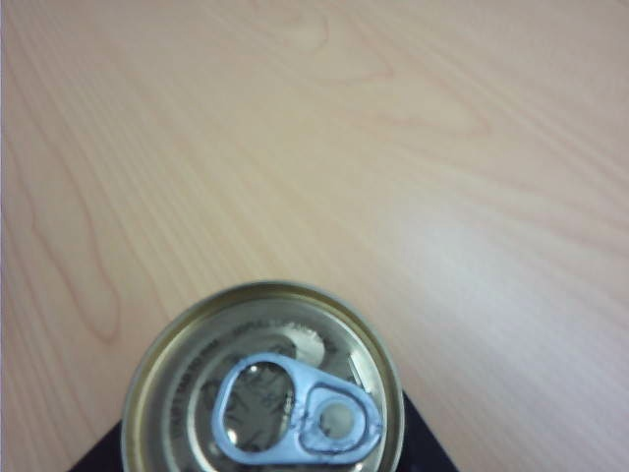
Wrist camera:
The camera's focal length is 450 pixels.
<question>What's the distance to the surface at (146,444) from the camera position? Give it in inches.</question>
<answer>3.4 inches</answer>
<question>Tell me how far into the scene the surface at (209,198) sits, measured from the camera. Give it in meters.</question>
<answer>0.238 meters</answer>
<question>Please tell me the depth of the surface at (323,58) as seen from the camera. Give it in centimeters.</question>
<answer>30.3 centimeters</answer>
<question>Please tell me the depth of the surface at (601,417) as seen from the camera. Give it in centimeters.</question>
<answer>15.6 centimeters</answer>
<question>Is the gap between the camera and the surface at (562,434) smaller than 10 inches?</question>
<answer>yes</answer>
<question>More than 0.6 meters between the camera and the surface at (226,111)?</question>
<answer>no</answer>
